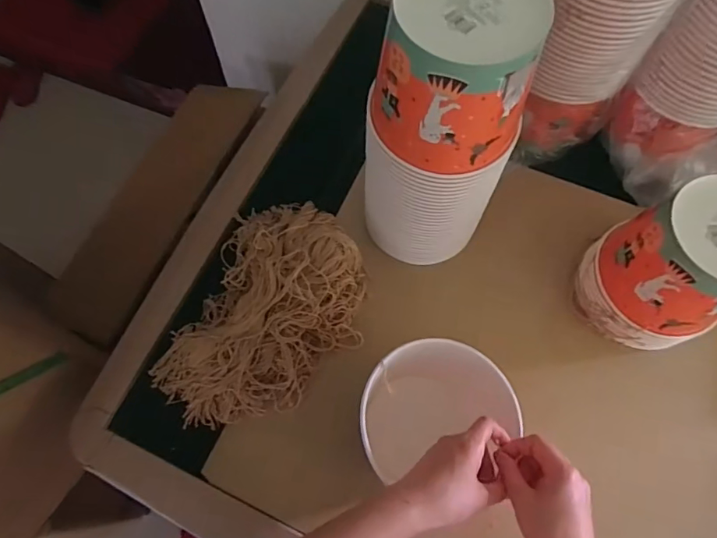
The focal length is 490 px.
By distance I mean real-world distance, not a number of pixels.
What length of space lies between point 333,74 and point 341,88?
2.5 centimetres

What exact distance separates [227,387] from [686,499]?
0.59 m

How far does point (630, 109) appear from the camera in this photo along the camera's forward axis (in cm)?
66.9

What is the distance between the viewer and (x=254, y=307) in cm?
61.7

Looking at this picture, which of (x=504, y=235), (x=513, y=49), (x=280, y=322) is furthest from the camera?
(x=504, y=235)

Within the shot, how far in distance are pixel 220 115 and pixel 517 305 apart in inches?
32.63

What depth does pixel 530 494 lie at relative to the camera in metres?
0.43

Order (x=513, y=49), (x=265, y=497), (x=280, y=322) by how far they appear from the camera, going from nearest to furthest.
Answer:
(x=513, y=49)
(x=280, y=322)
(x=265, y=497)

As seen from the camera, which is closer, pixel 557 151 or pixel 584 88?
pixel 584 88

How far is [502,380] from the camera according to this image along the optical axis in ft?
1.66

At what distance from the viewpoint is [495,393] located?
20.01 inches

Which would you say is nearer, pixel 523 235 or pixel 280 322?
pixel 280 322

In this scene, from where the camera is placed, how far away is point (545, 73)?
633 mm

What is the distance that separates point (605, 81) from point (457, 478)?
0.51 m

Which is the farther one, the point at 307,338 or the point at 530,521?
the point at 307,338

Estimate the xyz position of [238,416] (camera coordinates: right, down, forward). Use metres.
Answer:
(-0.155, 0.189, 0.622)

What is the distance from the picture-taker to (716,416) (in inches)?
24.70

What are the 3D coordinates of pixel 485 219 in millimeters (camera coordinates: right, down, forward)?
(218, -85, 843)

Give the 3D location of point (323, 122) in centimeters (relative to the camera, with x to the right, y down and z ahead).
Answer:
(-5.4, -22.8, 76.0)

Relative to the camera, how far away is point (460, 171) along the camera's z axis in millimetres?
487

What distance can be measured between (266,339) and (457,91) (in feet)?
1.24

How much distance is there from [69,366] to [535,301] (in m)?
0.74

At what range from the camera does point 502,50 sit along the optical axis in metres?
0.39
